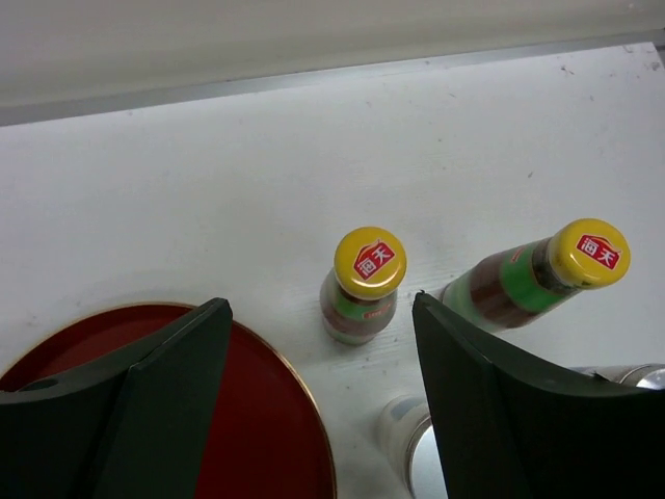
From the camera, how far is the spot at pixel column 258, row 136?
Depth: 42 cm.
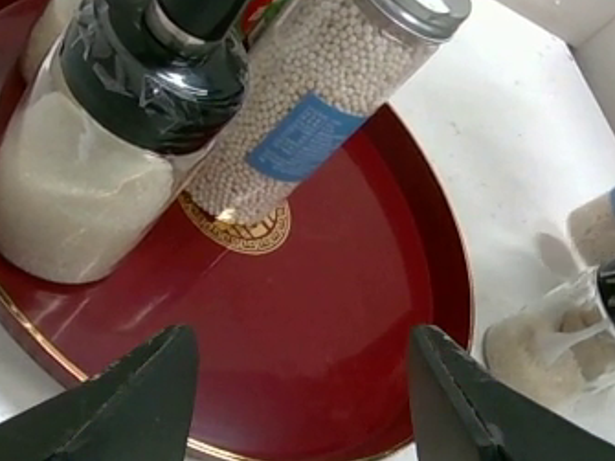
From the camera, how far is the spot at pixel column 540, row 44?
Depth: 82 cm.
